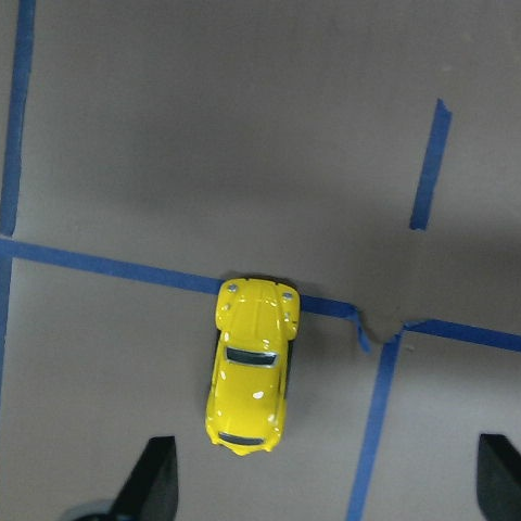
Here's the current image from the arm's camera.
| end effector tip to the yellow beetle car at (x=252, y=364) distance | 12 cm. |
